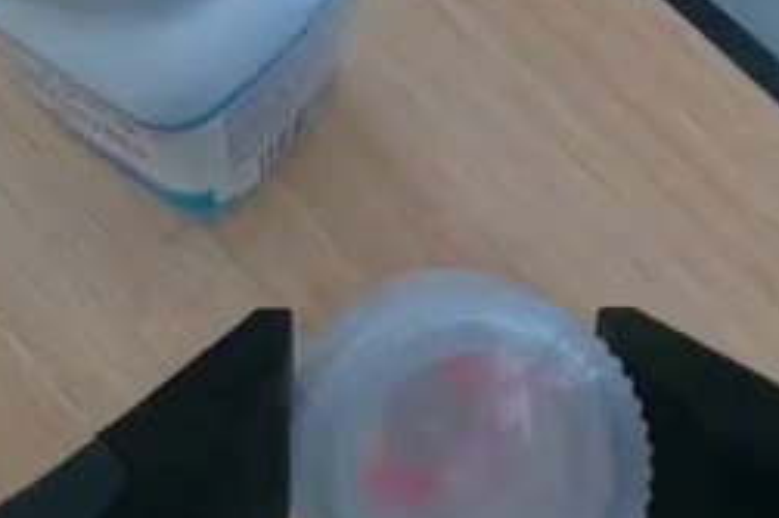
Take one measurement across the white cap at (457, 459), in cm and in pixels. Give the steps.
Physical span ≈ 3.2 cm
Endpoints: (296, 459), (647, 459)
Span in the image = 647 - 296 = 351 px
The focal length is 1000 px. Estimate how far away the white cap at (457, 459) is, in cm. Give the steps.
Depth = focal length · physical span / span in the image = 1000 · 3.2 / 351 = 9.1 cm
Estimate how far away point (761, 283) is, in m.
0.153
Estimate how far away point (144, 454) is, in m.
0.072
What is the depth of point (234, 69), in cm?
9.9
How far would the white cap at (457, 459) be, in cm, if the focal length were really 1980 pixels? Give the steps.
Depth = focal length · physical span / span in the image = 1980 · 3.2 / 351 = 18.1 cm
